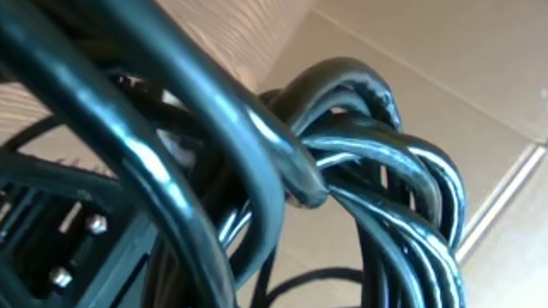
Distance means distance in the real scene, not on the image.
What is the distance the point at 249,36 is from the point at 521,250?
0.581m

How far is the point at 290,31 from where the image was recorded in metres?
0.964

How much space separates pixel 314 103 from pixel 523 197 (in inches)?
37.46

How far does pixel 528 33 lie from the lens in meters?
0.958

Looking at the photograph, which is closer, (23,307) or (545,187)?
(23,307)

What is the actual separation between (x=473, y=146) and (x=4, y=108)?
0.820 metres

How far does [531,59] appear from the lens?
3.143 ft

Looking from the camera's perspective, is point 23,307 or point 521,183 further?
point 521,183

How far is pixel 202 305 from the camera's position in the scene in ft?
0.261

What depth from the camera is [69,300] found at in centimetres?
16.7

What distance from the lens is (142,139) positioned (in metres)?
0.060

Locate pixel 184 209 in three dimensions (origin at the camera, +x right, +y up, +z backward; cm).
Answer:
(-1.1, -0.7, -6.8)

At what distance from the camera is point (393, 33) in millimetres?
982

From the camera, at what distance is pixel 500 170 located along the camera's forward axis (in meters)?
0.969

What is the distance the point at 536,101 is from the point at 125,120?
99.9cm

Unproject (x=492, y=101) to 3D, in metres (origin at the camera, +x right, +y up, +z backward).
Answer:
(0.342, 0.083, -0.966)

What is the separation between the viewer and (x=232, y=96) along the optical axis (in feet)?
0.233

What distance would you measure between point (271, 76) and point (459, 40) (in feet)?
1.010

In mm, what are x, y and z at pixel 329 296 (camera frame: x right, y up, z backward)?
(92, -250, -996)

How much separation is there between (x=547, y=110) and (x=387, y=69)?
0.248 m
